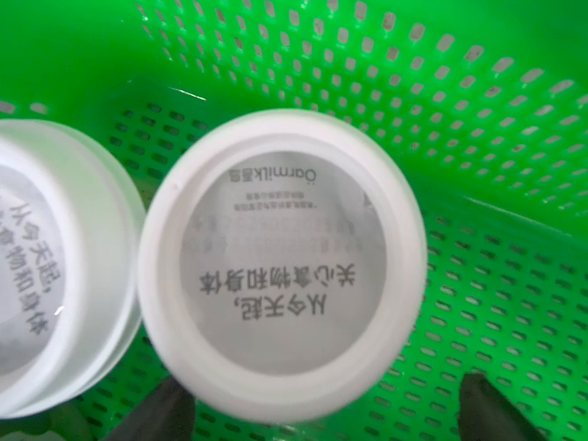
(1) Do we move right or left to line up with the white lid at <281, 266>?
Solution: Left.
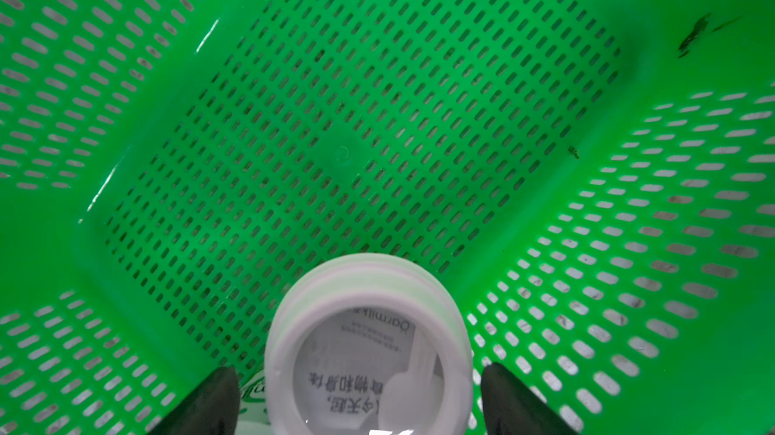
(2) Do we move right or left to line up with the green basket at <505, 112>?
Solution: Right.
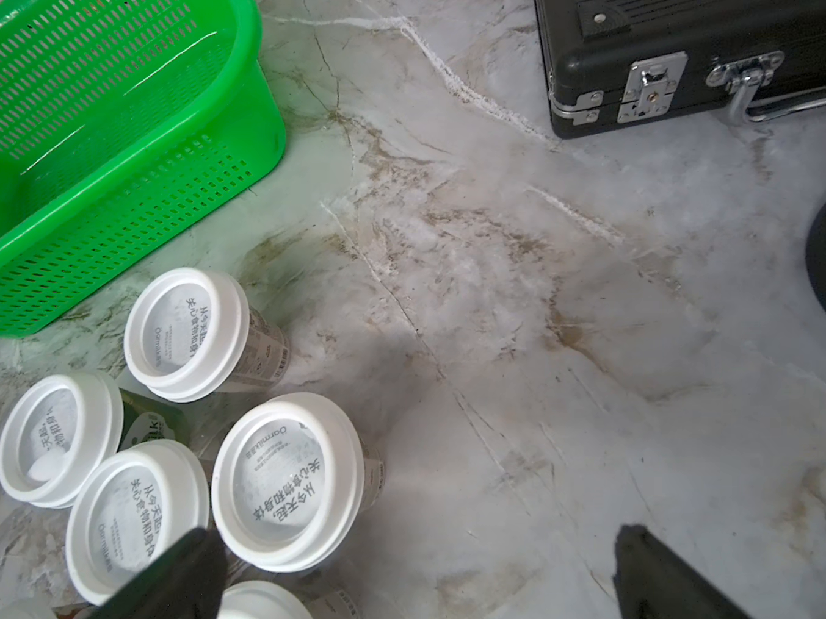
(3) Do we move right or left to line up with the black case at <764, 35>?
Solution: Right.
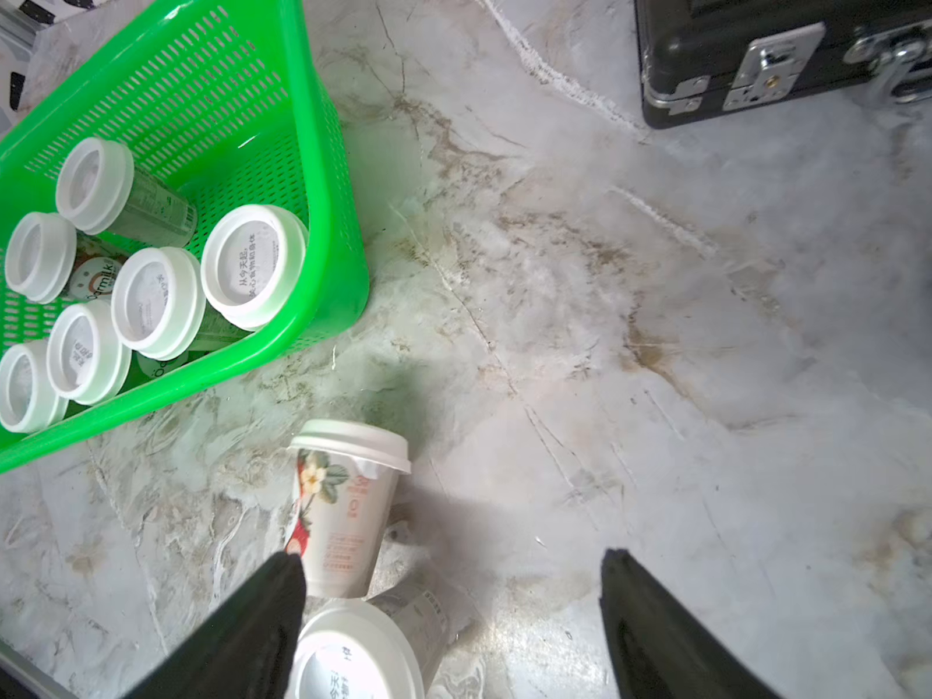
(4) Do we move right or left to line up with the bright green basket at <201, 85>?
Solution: Left.
